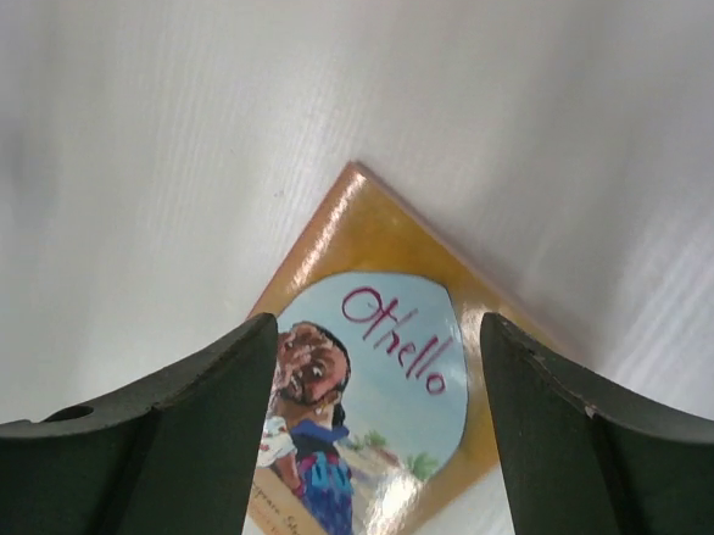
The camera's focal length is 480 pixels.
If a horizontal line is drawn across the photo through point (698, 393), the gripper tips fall above it.
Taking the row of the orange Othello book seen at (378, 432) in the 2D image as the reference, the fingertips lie above it.
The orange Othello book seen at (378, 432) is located 10 centimeters from the end effector's fingertips.
